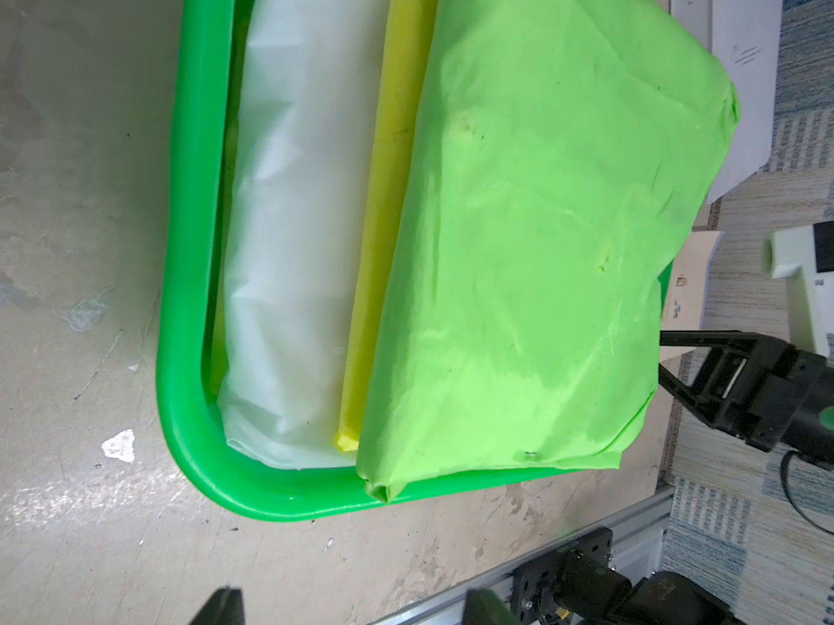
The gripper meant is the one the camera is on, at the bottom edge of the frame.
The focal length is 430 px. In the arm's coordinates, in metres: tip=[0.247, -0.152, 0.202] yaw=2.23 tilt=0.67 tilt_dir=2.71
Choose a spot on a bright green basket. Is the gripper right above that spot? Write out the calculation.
Bright green basket: pixel (251, 488)
Where the gripper would land: (233, 475)
Error right in the picture ≈ 0.007 m
Error up in the picture ≈ -0.008 m
Picture right, in the arm's axes = (cos(yaw), sin(yaw)) = (cos(2.23), sin(2.23)) = (-0.612, 0.790)
Picture up, in the arm's axes = (-sin(yaw), cos(yaw)) = (-0.790, -0.612)
Move = error right × picture right + error up × picture up = 0.007 × (-0.612, 0.790) + (-0.008) × (-0.790, -0.612) = (0.002, 0.010) m
Target = tip + move = (0.247, -0.152) + (0.002, 0.010) = (0.249, -0.142) m
Length of the move = √(0.002² + 0.010²) = 0.010 m
Lined up (within 0.02 m)? 0.010 < 0.02, so yes
